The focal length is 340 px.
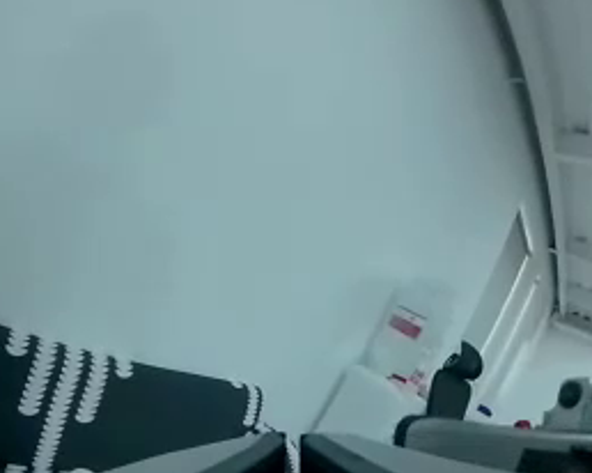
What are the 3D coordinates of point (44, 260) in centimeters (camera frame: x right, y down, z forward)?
(-54.8, 4.4, 65.7)

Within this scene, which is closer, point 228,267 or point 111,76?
point 111,76

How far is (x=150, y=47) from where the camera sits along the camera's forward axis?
28.06 inches

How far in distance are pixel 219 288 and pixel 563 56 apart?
2.449 meters

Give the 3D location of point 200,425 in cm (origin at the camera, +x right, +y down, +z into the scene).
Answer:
(-28.9, 56.9, 93.2)

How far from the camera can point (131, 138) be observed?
0.736 meters

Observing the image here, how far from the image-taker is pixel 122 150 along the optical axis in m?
0.727

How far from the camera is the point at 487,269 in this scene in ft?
8.195

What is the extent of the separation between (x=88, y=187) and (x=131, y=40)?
34.0cm

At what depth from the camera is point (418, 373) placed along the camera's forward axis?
4.331 feet

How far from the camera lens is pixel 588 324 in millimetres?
5317

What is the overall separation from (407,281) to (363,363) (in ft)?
1.528

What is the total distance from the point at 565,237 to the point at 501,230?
2317 mm

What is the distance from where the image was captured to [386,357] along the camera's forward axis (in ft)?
4.790

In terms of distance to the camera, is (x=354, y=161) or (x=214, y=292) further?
(x=354, y=161)

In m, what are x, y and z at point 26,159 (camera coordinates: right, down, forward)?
(-0.546, -0.167, 0.598)

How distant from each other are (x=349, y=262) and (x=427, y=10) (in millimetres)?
1155

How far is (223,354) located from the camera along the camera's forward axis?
1.028 m

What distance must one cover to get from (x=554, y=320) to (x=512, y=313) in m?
2.559

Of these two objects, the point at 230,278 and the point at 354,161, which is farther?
the point at 354,161

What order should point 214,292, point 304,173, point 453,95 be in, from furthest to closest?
point 453,95, point 304,173, point 214,292

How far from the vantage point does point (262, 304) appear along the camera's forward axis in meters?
1.090

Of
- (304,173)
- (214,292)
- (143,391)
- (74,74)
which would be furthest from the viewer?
(304,173)
